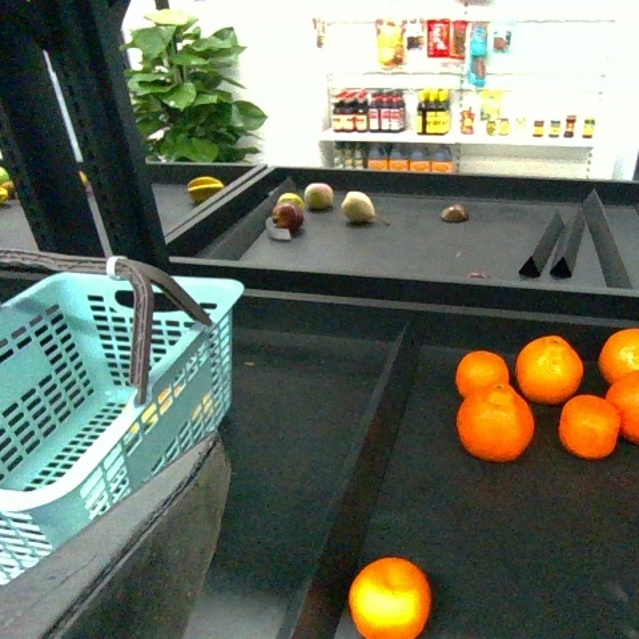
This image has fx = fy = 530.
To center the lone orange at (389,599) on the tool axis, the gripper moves 11 mm to the left and 368 mm down.
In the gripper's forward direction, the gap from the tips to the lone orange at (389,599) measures 203 mm.
